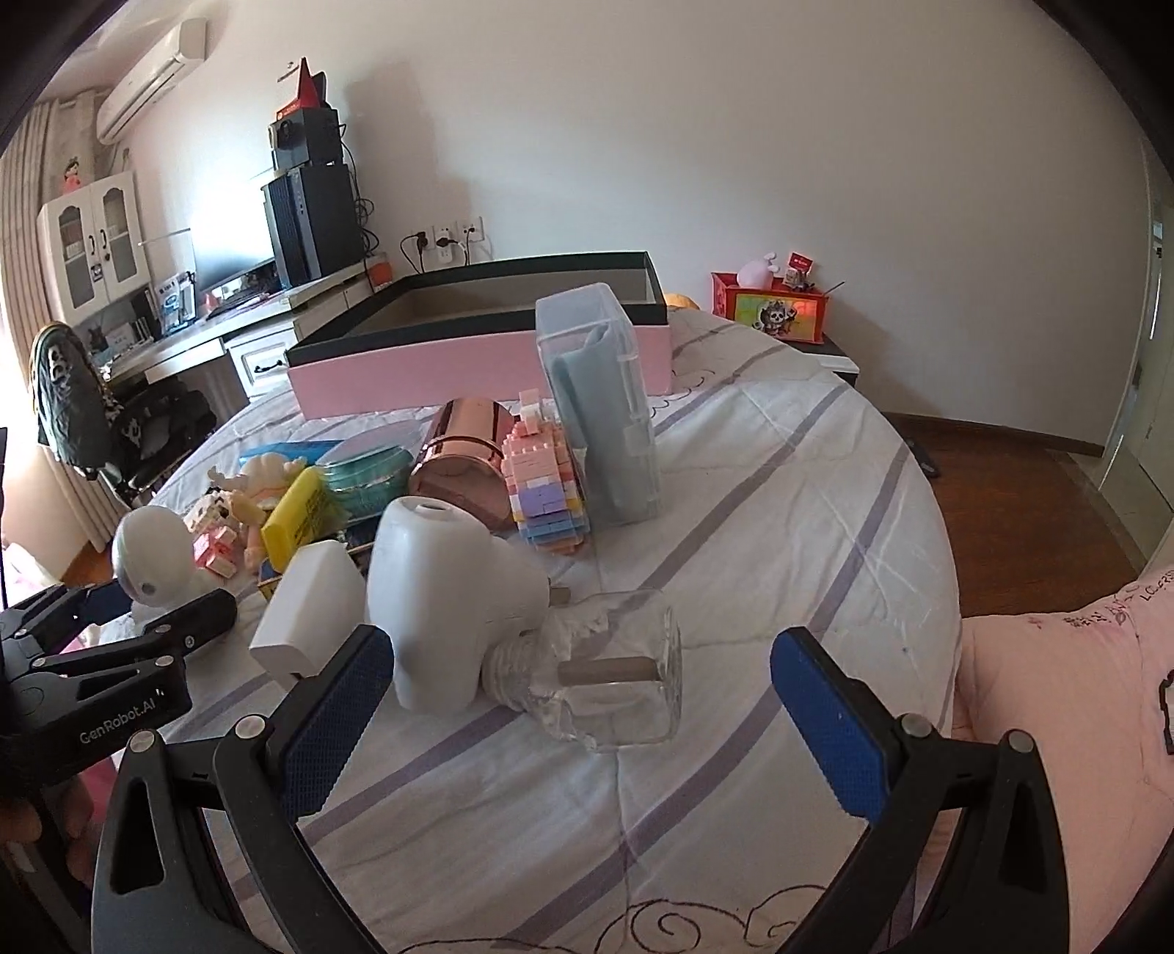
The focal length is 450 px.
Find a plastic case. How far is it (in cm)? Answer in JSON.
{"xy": [588, 352], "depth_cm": 15.4}
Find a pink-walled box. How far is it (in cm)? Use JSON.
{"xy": [454, 332], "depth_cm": 26.4}
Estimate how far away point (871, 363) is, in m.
1.380
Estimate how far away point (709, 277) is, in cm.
129.1
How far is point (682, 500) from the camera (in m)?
0.196
